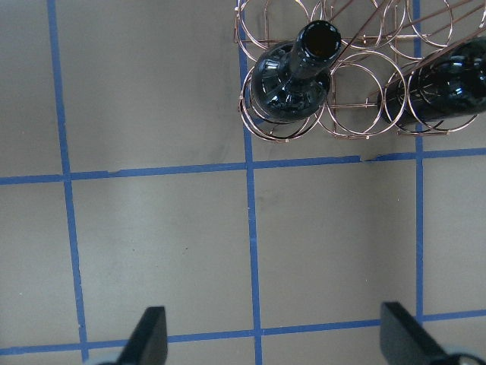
gripper pushed 70cm where it points... still short of the basket at pixel <342, 114>? (yes/no)
no
I need to point straight at the basket at pixel <342, 114>. How much left/right, how much up/down?
12.0cm to the right / 12.1cm up
